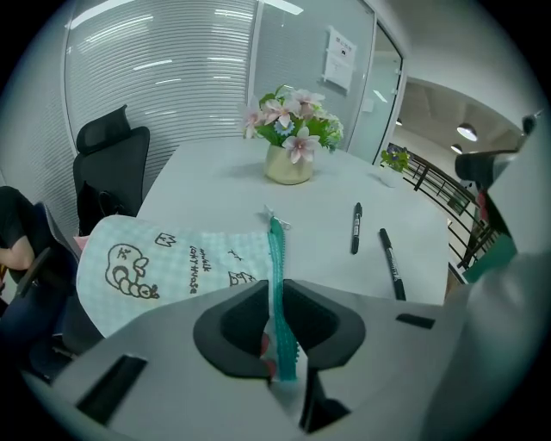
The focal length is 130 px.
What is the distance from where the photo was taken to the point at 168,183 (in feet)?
0.82

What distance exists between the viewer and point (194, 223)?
172 millimetres

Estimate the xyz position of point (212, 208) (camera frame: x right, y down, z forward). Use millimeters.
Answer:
(-102, -15, 200)

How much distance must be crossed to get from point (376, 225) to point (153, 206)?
0.42 m

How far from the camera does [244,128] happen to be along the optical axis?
21.1 centimetres

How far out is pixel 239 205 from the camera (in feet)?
0.70

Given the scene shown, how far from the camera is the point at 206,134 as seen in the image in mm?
616

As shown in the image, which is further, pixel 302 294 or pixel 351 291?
pixel 351 291

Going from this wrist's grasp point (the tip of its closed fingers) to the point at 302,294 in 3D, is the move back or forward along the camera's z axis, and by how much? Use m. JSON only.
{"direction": "back", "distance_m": 0.035}

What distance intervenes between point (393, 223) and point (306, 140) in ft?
0.82

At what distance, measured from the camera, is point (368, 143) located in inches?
54.54

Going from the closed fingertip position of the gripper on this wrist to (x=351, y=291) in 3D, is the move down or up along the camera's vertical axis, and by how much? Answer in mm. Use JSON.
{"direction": "down", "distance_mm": 28}

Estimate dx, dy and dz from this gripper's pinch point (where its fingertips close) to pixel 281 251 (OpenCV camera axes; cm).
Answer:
(-0.1, -1.6, 3.0)

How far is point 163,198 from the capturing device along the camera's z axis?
0.683 feet

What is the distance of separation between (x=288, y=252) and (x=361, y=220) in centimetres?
16.3

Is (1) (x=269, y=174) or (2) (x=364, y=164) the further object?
(2) (x=364, y=164)

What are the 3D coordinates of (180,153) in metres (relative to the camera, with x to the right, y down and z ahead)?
(-0.391, -0.266, 0.437)

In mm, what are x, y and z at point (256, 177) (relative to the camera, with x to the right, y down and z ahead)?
(-44, -94, 297)

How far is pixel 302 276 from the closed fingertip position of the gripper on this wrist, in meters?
0.03

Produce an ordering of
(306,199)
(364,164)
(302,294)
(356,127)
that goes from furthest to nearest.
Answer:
(356,127), (364,164), (306,199), (302,294)

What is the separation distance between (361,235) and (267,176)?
232 mm

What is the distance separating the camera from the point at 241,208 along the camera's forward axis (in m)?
0.21

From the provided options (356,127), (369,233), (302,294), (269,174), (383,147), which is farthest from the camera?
(383,147)

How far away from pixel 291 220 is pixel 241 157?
33.1cm

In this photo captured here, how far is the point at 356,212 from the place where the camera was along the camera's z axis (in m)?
0.23

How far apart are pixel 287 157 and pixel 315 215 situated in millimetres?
130
